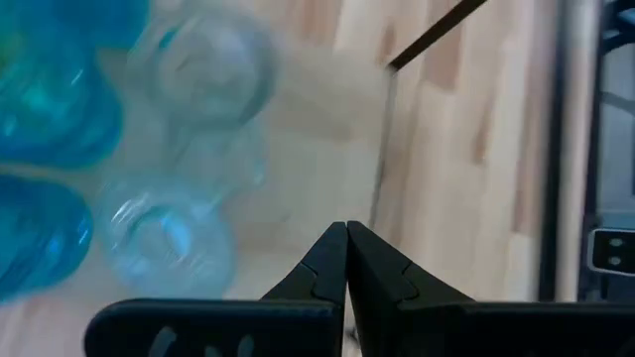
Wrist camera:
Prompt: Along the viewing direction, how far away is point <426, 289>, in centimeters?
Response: About 6cm from the camera.

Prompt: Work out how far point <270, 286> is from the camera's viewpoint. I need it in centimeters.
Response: Its depth is about 21cm.

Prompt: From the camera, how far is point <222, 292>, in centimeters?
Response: The camera is 20cm from point <222, 292>.

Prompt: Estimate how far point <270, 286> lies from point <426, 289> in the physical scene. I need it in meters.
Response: 0.16m or so.

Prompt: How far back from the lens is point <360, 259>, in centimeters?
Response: Estimated at 8cm.

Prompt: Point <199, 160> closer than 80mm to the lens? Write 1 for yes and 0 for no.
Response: 0

